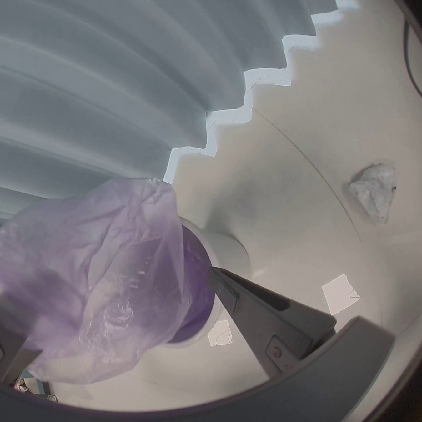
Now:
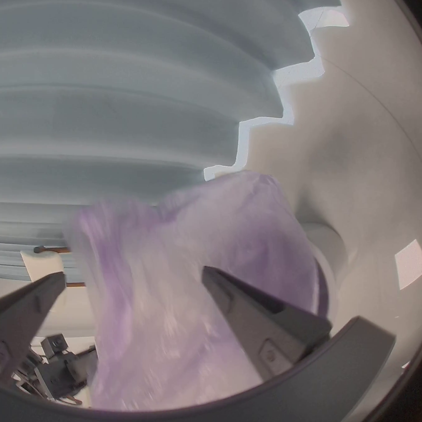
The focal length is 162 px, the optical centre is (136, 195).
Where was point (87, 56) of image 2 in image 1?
[59, 62]
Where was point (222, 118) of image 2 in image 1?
[156, 142]
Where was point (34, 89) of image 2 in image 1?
[8, 74]
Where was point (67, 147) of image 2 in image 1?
[18, 131]
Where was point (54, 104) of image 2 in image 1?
[20, 92]
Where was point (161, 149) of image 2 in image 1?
[98, 154]
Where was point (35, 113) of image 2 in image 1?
[1, 95]
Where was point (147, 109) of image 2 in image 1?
[94, 118]
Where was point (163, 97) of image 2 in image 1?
[110, 112]
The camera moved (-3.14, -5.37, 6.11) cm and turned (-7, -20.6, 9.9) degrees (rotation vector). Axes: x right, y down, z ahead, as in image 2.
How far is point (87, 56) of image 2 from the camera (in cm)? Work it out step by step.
Match in image 1: (59, 62)
Lens distortion: too large to triangulate
Depth by eye ≈ 20.5 cm
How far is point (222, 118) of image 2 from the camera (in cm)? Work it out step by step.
Match in image 1: (156, 142)
Lens distortion: too large to triangulate
Depth by eye ≈ 41.8 cm
